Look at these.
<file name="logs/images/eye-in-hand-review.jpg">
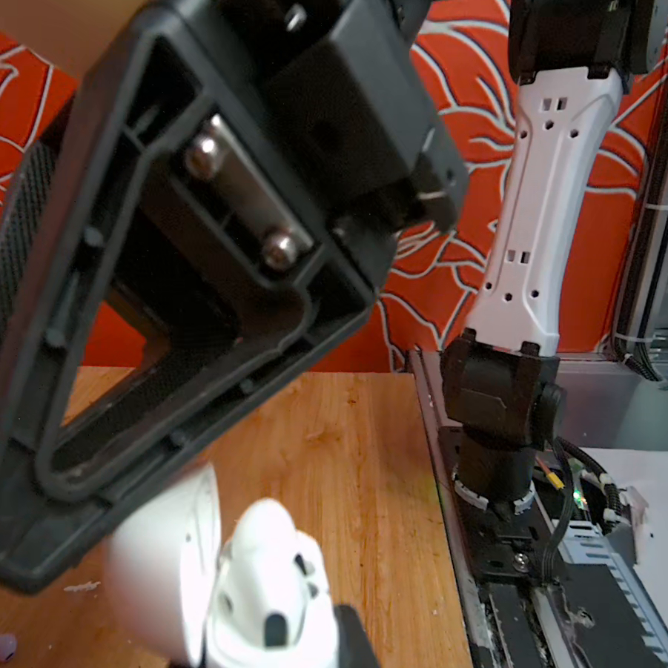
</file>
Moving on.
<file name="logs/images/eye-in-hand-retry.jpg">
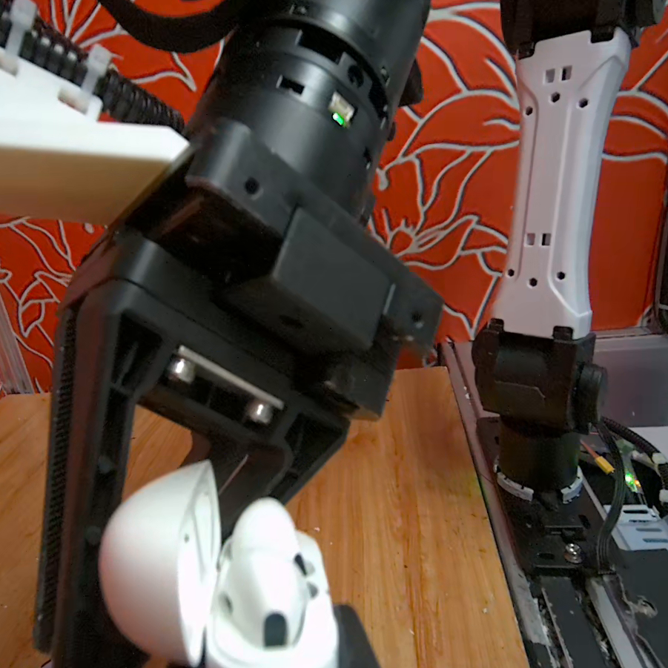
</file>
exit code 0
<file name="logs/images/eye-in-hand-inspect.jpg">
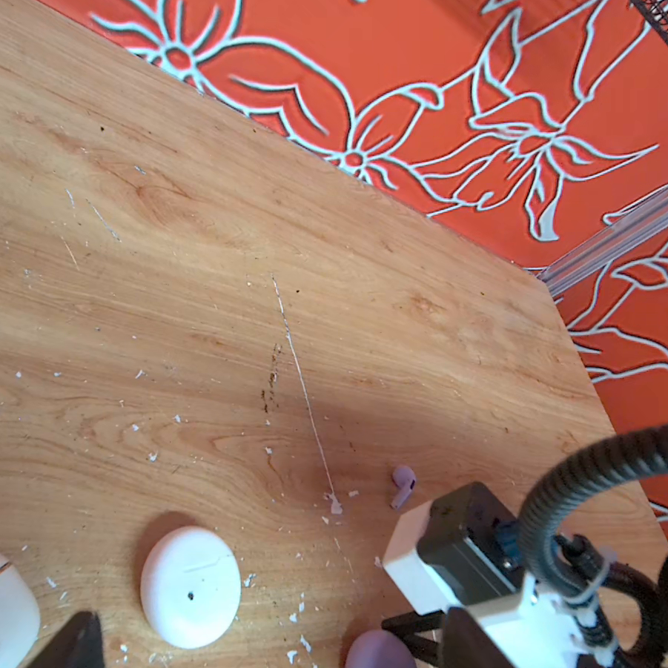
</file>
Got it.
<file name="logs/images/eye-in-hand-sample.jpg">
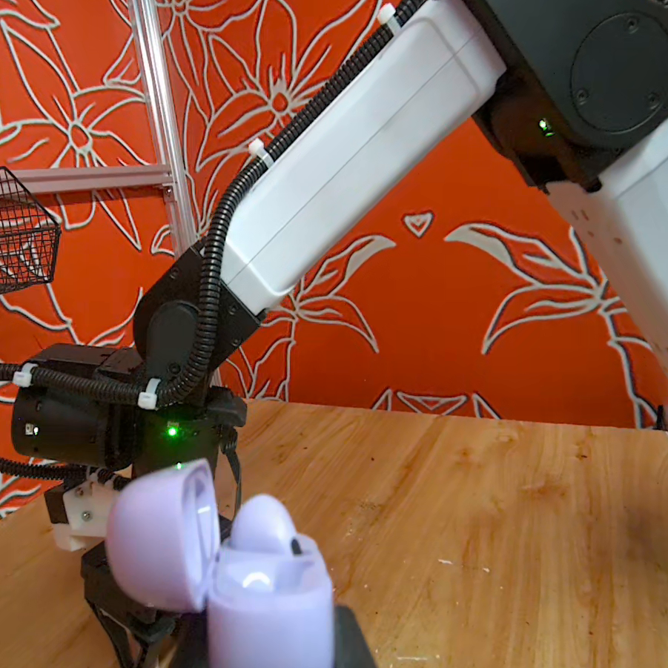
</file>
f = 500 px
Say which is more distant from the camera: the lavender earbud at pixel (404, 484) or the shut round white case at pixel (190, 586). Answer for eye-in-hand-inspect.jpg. The lavender earbud.
